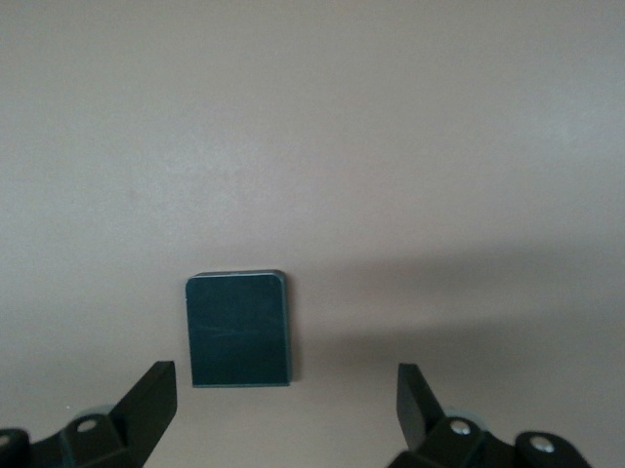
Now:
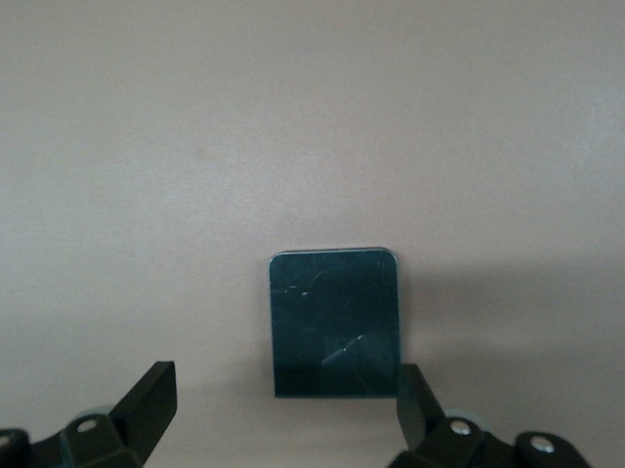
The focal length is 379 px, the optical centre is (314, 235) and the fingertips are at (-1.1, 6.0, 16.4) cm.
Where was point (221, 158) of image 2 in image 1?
[149, 198]
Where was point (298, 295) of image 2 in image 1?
[209, 309]
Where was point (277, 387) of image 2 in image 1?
[194, 379]
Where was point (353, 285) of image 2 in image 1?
[250, 300]
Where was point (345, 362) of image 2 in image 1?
[247, 358]
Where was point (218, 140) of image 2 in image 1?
[146, 184]
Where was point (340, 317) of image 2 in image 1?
[242, 324]
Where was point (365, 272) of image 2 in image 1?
[259, 291]
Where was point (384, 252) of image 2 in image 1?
[273, 275]
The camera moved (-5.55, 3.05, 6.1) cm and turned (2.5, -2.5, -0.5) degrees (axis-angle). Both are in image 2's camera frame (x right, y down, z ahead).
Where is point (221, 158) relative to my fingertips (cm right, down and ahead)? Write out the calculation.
Same point in image 1: (149, 198)
Lens distortion: small
Without the rotation = (149, 198) rotated by (-2.5, 2.5, 0.5) degrees = (169, 214)
Disparity in y = 214 - 158 = 56 px
Pixels from centre = 214 - 235 = -21 px
Depth = (focal length * move down - pixels from centre * move ahead) / disparity = (379 * 3.05 - (-21) * 6.1) / 56 = (1155.95 - (-128.1)) / 56 = 1284.05 / 56 = 22.9 cm
Right of the camera = (x - centre x) * depth / focal length = (221 - 314) * 22.9 / 379 = -5.6 cm
Down from the camera = (y - centre y) * depth / focal length = (158 - 235) * 22.9 / 379 = -4.7 cm
Offset = (right, down, depth) - fingertips = (-5.6, -4.7, 22.9) - (-1.1, 6.0, 16.4) = (-4.5, -10.7, 6.5) cm
Would closing now pinch that exact spot? no
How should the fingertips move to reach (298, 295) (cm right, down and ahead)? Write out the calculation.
Same point in image 1: (209, 309)
Lens distortion: small
Without the rotation = (209, 309) rotated by (-2.5, 2.5, 0.5) degrees = (225, 325)
Disparity in x = 225 - 298 = -73 px
Pixels from centre = 225 - 314 = -89 px
Depth = (focal length * move right - pixels from centre * move ahead) / disparity = (379 * (-5.55) - (-89) * 6.1) / (-73) = (-2103.45 - (-542.9)) / (-73) = -1560.55 / (-73) = 21.4 cm
Right of the camera = (x - centre x) * depth / focal length = (298 - 314) * 21.4 / 379 = -0.9 cm
Down from the camera = (y - centre y) * depth / focal length = (295 - 235) * 21.4 / 379 = 3.4 cm
Offset = (right, down, depth) - fingertips = (-0.9, 3.4, 21.4) - (-1.1, 6.0, 16.4) = (0.2, -2.6, 5.0) cm
Would closing now pinch that exact spot? no
